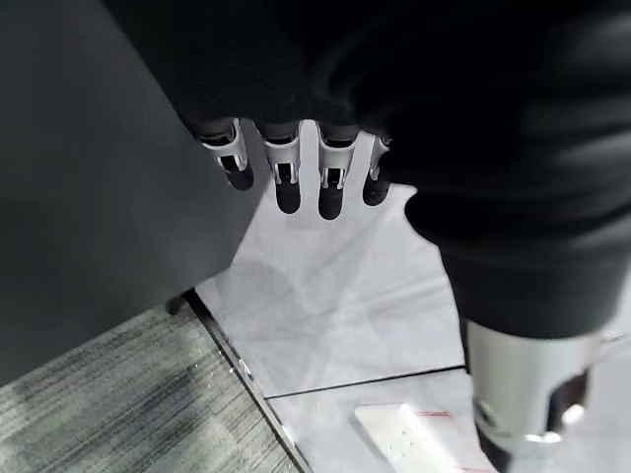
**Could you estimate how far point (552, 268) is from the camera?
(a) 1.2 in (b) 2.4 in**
b

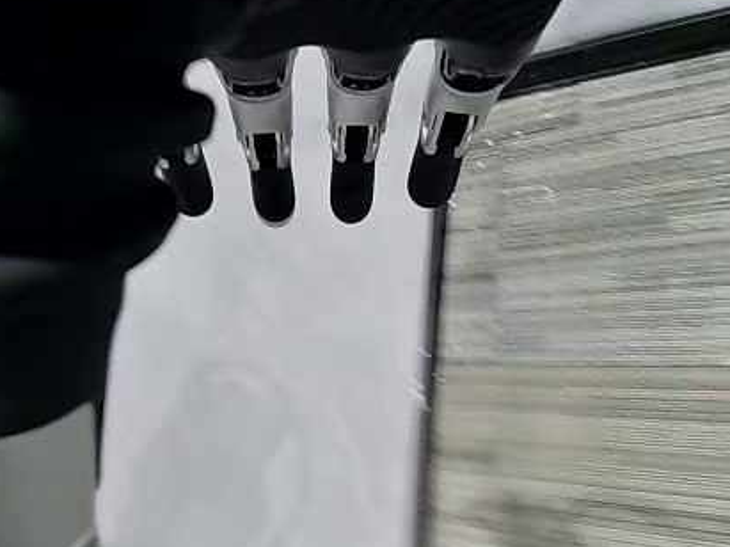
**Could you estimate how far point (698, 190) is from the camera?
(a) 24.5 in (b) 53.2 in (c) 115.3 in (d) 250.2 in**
a

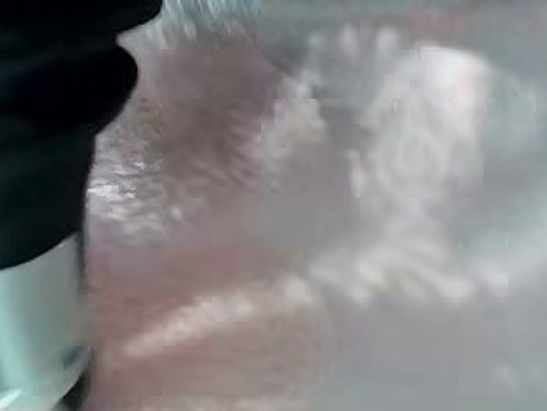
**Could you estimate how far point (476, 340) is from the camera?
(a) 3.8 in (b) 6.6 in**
b

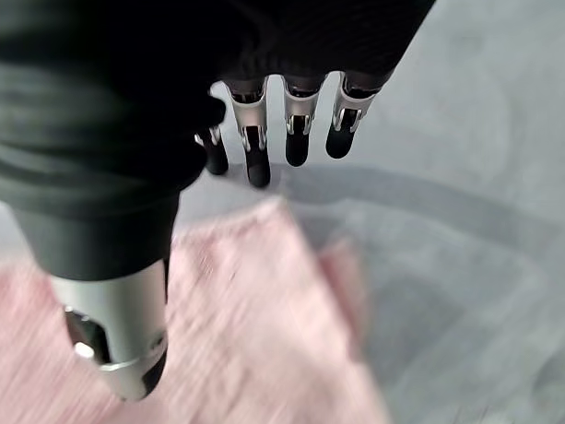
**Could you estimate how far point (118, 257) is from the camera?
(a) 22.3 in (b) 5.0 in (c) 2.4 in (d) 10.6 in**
c

